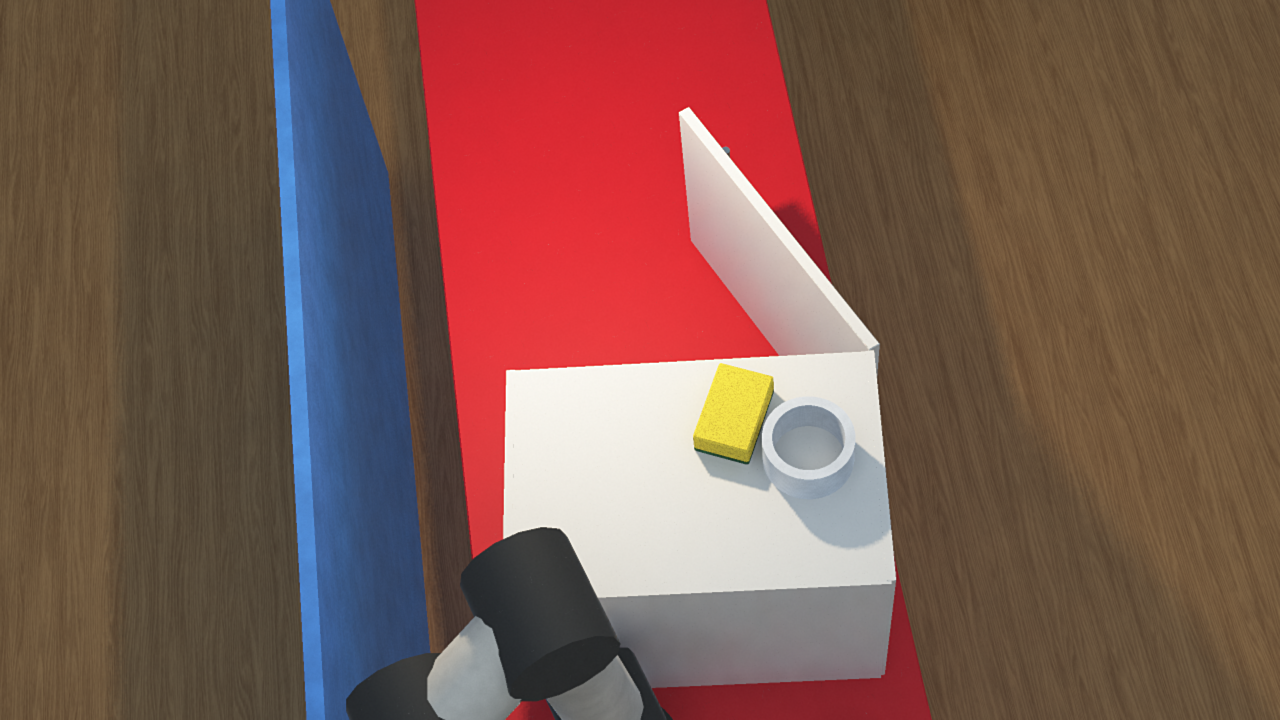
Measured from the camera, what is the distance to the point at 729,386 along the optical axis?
1.939 metres

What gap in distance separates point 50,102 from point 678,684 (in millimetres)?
2025

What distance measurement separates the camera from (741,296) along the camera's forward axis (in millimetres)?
2328

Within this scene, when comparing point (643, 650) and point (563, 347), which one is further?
point (563, 347)

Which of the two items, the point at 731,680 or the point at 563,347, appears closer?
the point at 731,680

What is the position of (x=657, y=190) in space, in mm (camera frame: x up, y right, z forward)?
(229, 24, 2454)

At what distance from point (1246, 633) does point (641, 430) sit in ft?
4.269

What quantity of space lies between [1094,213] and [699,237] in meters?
1.105

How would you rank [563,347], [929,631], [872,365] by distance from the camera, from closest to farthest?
[872,365] → [563,347] → [929,631]

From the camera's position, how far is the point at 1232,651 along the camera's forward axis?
2.785 meters

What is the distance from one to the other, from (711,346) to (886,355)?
824 millimetres

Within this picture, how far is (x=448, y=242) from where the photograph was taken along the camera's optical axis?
8.001 ft

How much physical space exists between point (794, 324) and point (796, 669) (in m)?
0.412

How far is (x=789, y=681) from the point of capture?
2.100 m

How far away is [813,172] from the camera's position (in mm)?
3281

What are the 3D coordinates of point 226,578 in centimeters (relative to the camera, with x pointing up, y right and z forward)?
(-35.8, -67.7, 297.4)

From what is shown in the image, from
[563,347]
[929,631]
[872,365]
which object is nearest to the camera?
[872,365]

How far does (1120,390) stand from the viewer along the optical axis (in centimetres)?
301.9

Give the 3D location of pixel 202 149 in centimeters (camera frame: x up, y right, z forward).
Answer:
(39.6, -82.3, 341.3)

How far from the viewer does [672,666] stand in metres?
2.049

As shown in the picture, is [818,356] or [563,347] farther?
[563,347]

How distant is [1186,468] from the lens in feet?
9.647

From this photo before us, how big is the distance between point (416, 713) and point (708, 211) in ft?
2.903
